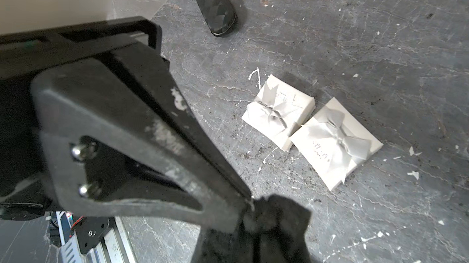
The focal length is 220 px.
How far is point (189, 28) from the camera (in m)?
0.48
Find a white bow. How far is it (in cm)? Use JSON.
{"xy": [351, 147], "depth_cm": 24.2}
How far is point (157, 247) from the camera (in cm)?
33.2
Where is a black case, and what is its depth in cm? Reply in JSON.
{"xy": [214, 3], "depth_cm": 42.0}
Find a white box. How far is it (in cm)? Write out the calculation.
Position in the image: (320, 142)
Opposite edges: (311, 164), (358, 121)
Apparent size = √((358 − 311)² + (164 − 121)²) = 64 px
Actual size ≈ 7.0 cm
Distance from the camera = focal length × actual size / apparent size = 220 × 7.0 / 64 = 24.1 cm
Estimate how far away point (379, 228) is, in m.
0.24
